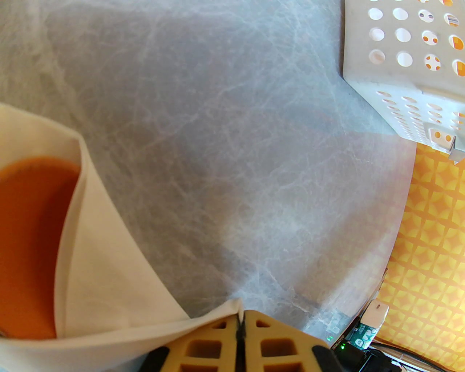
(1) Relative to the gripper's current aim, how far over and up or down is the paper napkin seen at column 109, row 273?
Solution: 27mm left; 40mm up
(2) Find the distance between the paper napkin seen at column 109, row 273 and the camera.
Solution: 54mm
